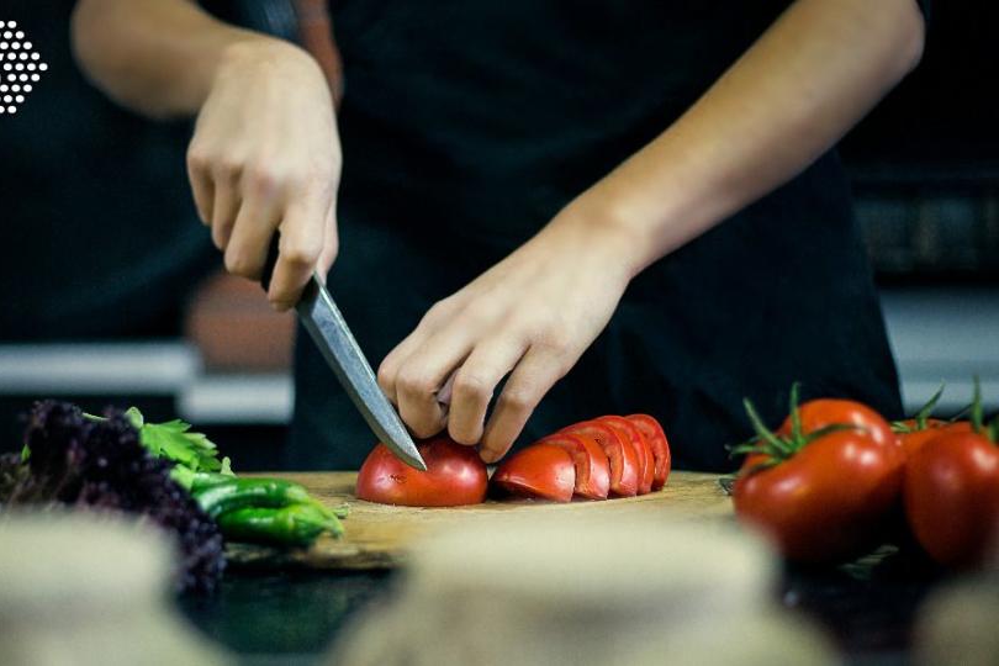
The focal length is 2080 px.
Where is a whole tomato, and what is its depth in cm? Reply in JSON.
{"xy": [820, 480], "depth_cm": 93.1}
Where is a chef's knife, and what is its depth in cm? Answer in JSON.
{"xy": [348, 361], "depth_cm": 113.0}
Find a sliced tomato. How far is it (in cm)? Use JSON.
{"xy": [428, 485], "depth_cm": 112.4}
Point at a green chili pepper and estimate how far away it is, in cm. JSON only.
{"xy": [276, 524], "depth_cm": 98.5}
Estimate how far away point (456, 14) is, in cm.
139.5
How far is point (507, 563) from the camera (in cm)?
54.9
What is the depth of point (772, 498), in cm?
93.6
